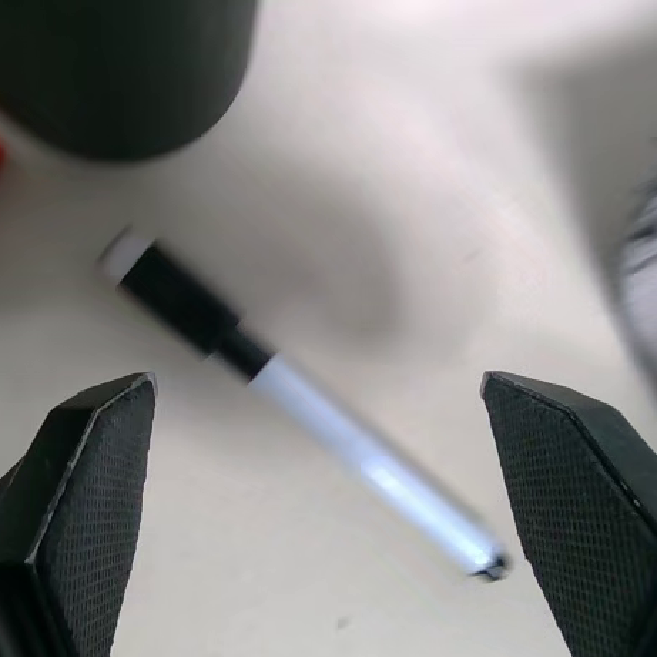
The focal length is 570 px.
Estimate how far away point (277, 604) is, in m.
0.127
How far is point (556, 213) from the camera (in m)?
0.132
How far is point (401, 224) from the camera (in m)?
0.130
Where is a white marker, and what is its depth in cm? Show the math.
Pixel: (291, 404)
Edges: (111, 242), (508, 569)
Size in pixels = √((508 - 111)² + (569 - 242)²) = 514 px
Physical size ≈ 11.7 cm
Depth = focal length · physical size / size in pixels = 570 · 11.7 / 514 = 13.0 cm
